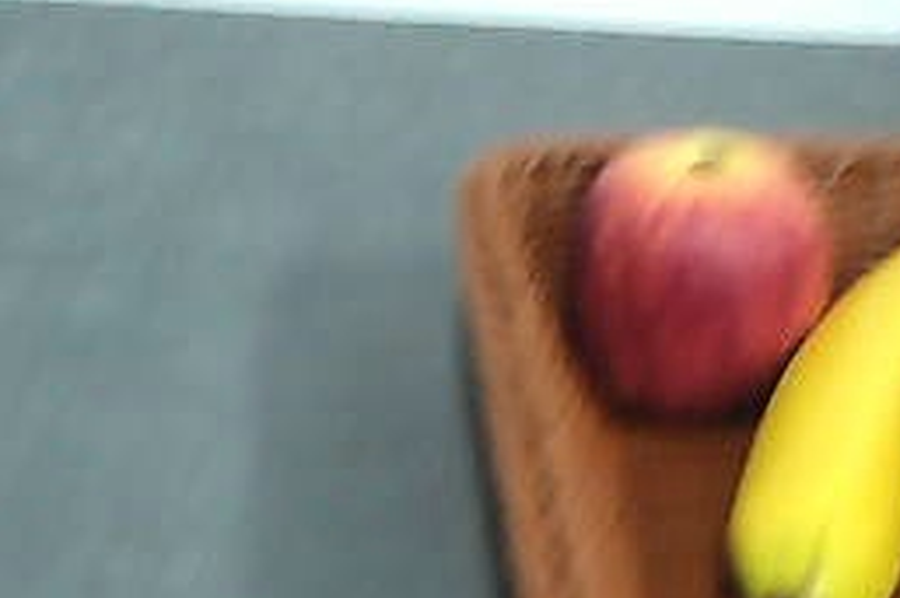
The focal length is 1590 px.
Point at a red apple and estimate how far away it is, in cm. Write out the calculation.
Pixel: (705, 243)
Edges: (703, 131), (703, 414)
Span in pixels = 414 - 131 = 283 px
True span ~ 7.6 cm
Distance = focal length * true span / span in pixels = 1590 * 7.6 / 283 = 42.7 cm
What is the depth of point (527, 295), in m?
0.410
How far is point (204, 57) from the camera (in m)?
0.669
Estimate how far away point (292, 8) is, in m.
0.723
